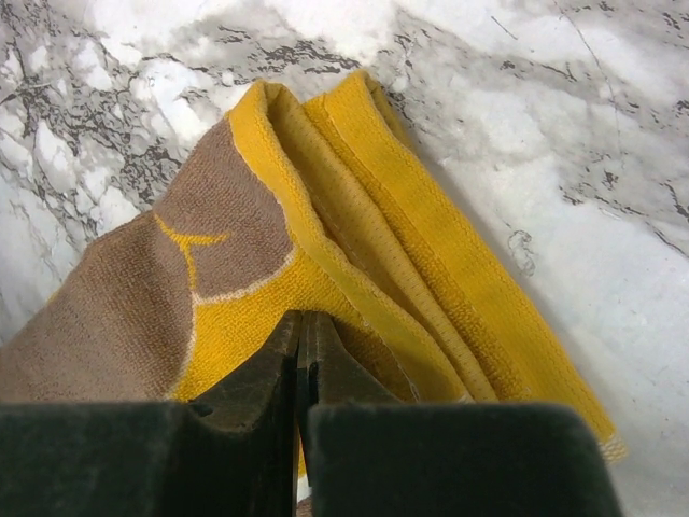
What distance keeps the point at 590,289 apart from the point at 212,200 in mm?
115

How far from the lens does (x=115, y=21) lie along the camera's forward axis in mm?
191

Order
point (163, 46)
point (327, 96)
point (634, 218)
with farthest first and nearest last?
1. point (163, 46)
2. point (327, 96)
3. point (634, 218)

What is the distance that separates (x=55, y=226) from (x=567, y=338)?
223 mm

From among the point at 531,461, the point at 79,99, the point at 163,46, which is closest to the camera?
the point at 531,461

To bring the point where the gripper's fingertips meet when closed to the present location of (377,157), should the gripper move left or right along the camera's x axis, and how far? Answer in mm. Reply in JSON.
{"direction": "right", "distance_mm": 22}

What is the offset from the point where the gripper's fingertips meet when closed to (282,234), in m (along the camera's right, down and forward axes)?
(-0.007, -0.027, -0.004)

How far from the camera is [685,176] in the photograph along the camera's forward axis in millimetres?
111

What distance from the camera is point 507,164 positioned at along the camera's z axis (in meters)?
0.13

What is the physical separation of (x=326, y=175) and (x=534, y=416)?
111 millimetres

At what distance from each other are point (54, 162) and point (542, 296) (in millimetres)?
219

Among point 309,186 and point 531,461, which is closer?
point 531,461

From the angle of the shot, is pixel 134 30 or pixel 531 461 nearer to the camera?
pixel 531 461

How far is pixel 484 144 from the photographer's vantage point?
130mm

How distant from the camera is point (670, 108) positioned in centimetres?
11.1

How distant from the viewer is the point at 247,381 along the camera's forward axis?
0.09 metres

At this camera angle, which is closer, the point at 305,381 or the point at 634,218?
the point at 305,381

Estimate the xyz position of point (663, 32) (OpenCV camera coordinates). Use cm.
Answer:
(7.4, -5.3, 11.1)

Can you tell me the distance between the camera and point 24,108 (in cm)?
22.5

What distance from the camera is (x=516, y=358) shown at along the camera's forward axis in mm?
123

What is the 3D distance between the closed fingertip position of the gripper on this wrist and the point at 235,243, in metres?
0.03

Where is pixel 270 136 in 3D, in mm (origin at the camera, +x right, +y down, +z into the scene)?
(-21, -34, 129)

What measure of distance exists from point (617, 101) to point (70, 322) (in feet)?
0.64

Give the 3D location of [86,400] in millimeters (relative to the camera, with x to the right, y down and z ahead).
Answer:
(-106, 58, 186)

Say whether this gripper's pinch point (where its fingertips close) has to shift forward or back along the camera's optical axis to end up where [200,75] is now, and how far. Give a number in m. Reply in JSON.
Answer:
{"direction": "forward", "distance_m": 0.024}

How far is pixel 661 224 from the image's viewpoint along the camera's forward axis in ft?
0.37

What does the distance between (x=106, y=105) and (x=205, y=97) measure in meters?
0.06
